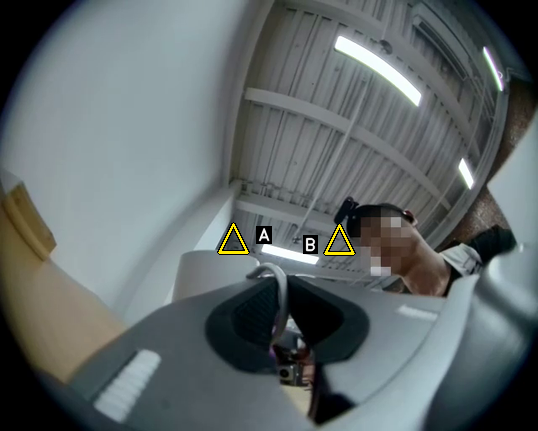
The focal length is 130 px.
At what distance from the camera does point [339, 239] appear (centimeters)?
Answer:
Around 268 centimetres
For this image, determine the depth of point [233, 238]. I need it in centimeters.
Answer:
Around 294 centimetres
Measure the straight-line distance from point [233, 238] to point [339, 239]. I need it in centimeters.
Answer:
Around 248 centimetres
